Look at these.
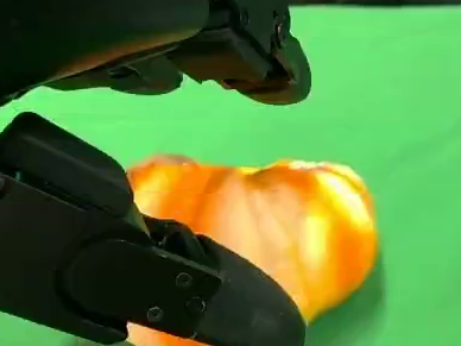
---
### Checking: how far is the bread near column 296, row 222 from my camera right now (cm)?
Estimated at 14.2 centimeters.

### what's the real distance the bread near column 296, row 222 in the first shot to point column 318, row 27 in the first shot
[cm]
I get 35.8 centimeters.

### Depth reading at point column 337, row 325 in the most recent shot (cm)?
Point column 337, row 325 in the most recent shot sits about 15.7 centimeters away.

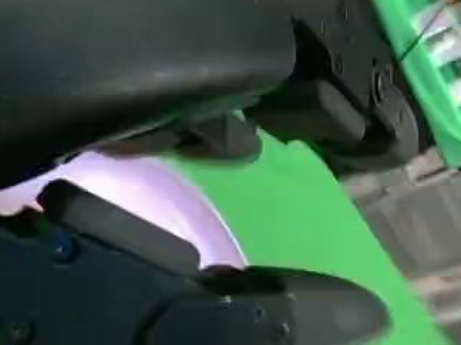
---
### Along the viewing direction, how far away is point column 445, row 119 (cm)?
Estimated at 100.1 centimeters.

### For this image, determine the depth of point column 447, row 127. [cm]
Approximately 100.2 centimeters.

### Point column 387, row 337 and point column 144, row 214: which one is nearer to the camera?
Point column 144, row 214 is nearer.

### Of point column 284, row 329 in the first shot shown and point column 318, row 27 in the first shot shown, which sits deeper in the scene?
Point column 318, row 27 in the first shot shown lies farther out.

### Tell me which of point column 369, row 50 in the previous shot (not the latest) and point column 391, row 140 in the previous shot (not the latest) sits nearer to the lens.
Point column 391, row 140 in the previous shot (not the latest), it seems.

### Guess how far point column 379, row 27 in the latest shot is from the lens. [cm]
Point column 379, row 27 in the latest shot sits about 94.4 centimeters away.

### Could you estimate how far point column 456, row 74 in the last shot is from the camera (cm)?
I'd say 102.8 centimeters.

